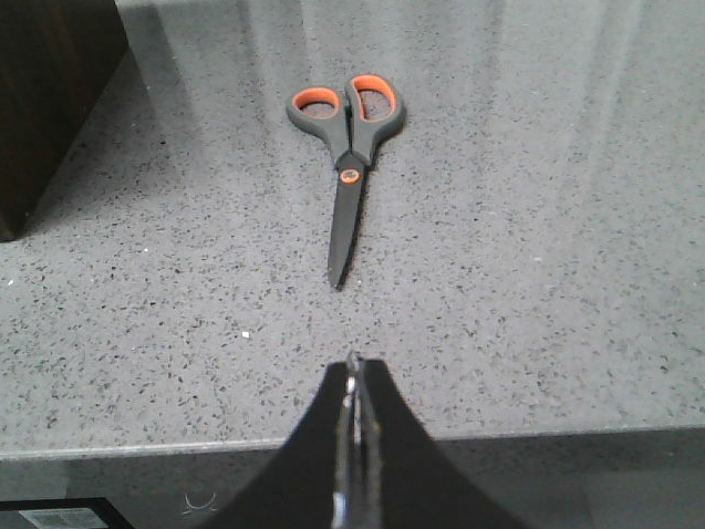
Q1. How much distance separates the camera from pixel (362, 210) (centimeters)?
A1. ~30 cm.

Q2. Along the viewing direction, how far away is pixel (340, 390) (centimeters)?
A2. ~10 cm.

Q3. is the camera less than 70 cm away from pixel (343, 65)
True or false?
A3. True.

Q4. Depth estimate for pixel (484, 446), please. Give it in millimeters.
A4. ~211 mm.

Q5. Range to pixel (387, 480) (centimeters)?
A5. ~7 cm.

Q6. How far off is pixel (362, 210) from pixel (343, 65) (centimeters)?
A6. ~18 cm.

